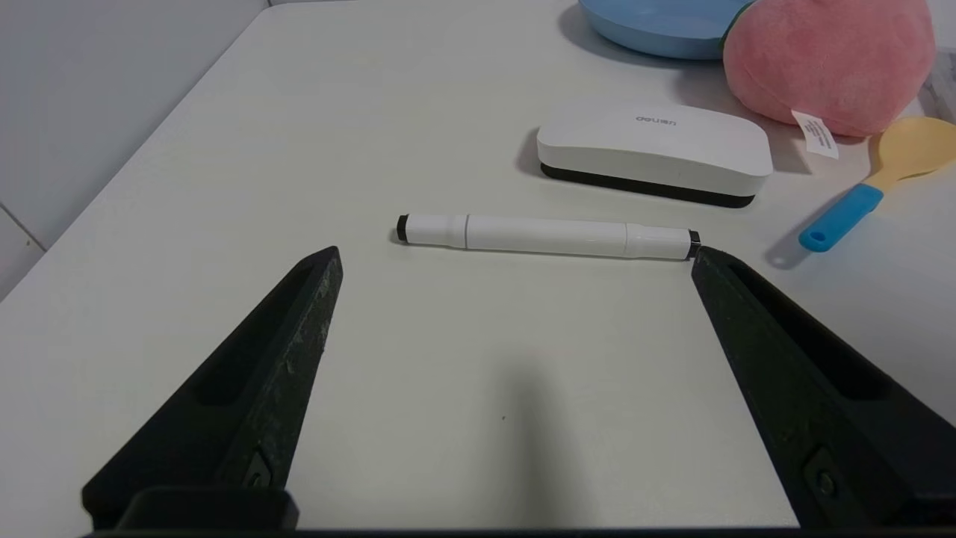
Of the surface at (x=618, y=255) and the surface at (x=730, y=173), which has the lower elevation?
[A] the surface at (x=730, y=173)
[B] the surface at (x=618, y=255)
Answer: B
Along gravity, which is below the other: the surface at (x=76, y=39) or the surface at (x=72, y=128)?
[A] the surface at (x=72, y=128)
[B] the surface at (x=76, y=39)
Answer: A
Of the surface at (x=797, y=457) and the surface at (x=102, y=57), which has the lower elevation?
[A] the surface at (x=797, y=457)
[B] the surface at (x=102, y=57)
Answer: B
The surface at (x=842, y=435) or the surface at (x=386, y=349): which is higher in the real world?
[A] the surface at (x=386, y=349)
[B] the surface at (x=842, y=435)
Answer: B
